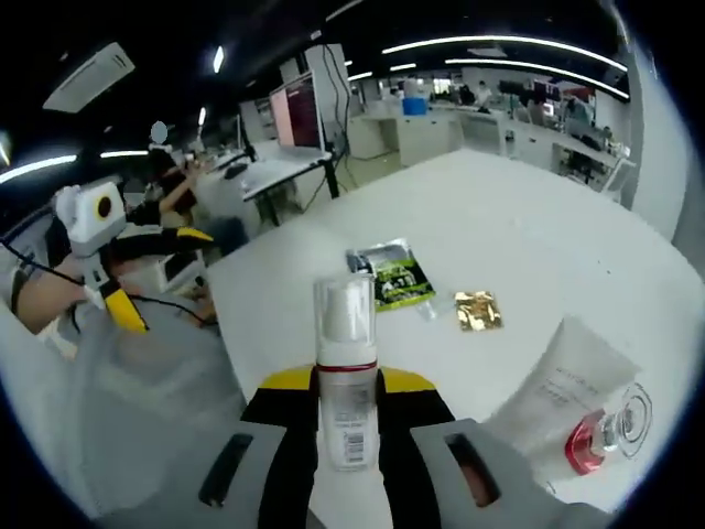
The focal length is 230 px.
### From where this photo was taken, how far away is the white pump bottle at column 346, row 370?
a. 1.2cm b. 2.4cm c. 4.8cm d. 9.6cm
d

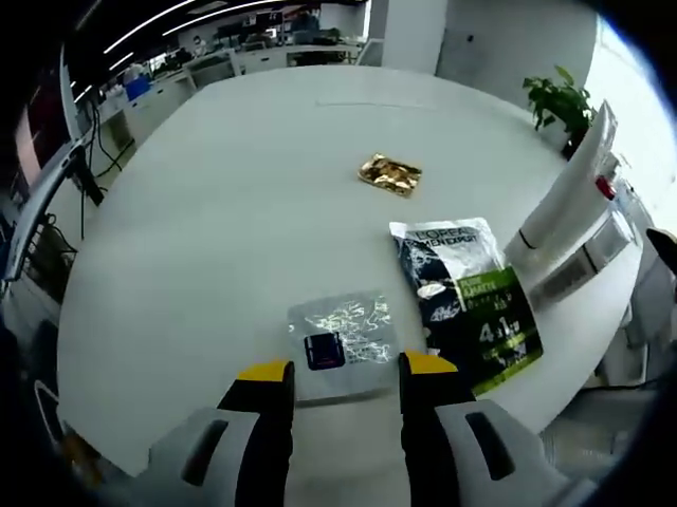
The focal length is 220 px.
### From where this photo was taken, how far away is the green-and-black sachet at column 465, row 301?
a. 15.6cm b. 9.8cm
a

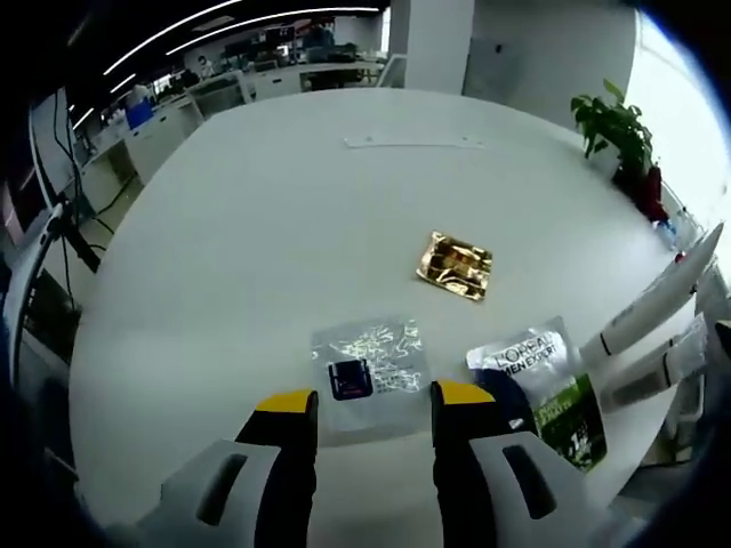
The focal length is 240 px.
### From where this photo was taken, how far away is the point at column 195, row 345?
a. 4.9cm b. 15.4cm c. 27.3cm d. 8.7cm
b

